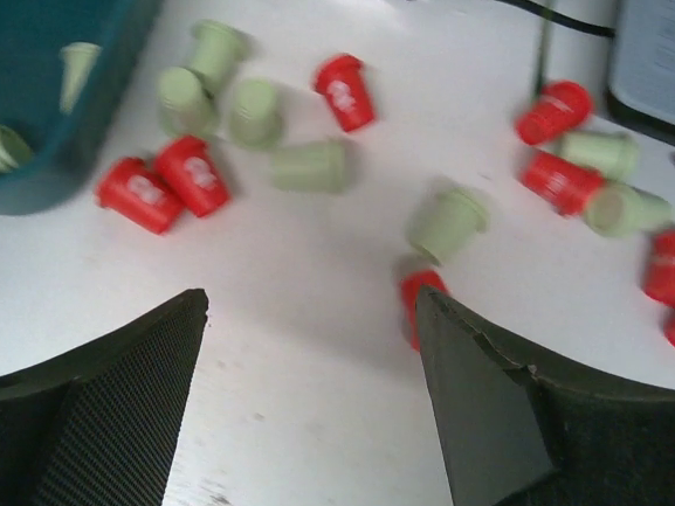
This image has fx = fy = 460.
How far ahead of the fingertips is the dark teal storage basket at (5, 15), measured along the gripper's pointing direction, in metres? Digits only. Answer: 0.239
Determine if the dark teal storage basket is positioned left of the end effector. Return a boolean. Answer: true
